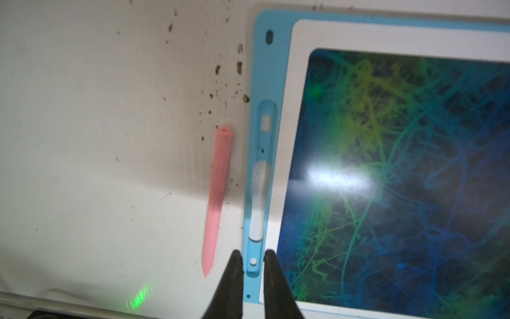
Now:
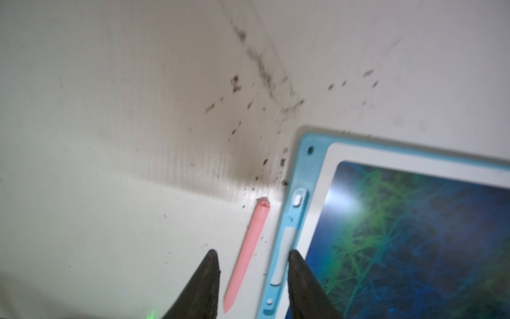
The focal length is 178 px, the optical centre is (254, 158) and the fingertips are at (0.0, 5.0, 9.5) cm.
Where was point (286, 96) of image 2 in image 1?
out of view
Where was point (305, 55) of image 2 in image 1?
out of view
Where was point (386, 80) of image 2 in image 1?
out of view
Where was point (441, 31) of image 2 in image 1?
out of view
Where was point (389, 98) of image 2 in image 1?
out of view
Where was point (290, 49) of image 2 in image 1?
out of view
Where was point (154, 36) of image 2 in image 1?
out of view
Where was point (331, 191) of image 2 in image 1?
[305, 100]
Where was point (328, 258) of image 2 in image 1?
[314, 199]
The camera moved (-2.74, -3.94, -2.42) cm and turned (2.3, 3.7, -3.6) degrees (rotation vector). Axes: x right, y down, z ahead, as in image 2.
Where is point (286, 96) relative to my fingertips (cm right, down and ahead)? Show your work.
Match in image 1: out of view, so can't triangulate
Depth: about 9.5 cm
Right of the camera: about 1.7 cm
Down from the camera: about -3.1 cm
Offset = (right, down, depth) - fingertips = (1.7, -3.1, 9.5) - (0.0, 5.0, 9.5) = (1.7, -8.1, 0.0) cm
Between the fingers? no
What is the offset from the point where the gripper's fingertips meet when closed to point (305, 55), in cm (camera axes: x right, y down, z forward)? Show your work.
Match in image 1: out of view, so can't triangulate
Depth: about 8.8 cm
Right of the camera: about 2.5 cm
Down from the camera: about -4.7 cm
Offset = (right, down, depth) - fingertips = (2.5, -4.7, 8.8) - (0.0, 5.0, 9.5) = (2.5, -9.7, -0.7) cm
Between the fingers? no
